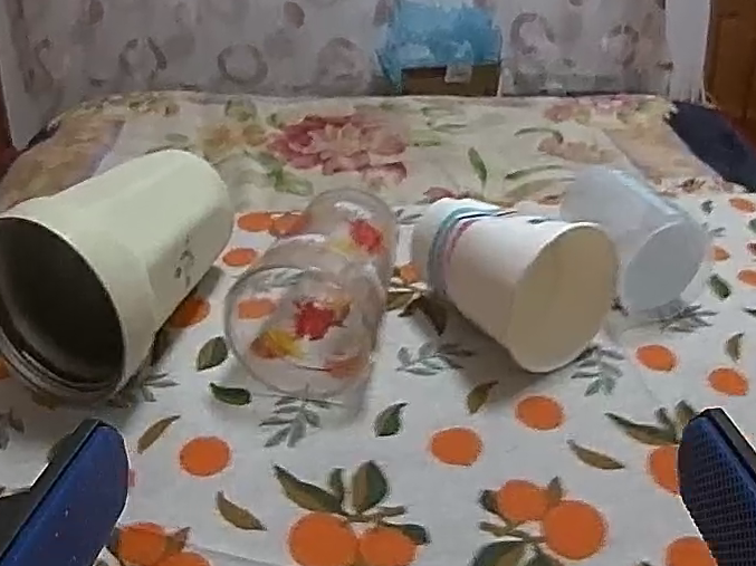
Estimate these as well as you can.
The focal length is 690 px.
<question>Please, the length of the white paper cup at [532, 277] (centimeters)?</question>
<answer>9.2 cm.</answer>
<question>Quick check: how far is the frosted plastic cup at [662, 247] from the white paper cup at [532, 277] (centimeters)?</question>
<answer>9.4 cm.</answer>
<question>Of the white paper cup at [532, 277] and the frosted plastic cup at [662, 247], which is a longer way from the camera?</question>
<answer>The frosted plastic cup.</answer>
